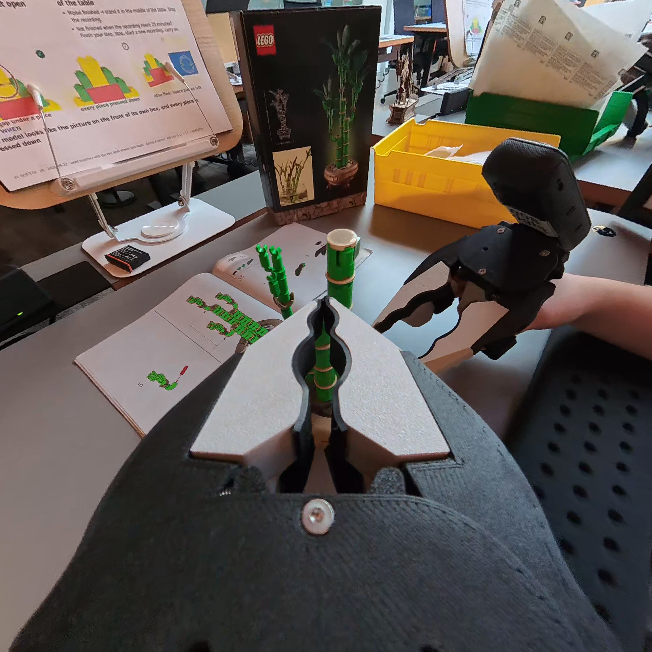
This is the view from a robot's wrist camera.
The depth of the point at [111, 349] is 0.329 m.
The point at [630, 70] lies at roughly 0.676 m from the camera.
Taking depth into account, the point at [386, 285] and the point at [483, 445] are 0.346 m apart.
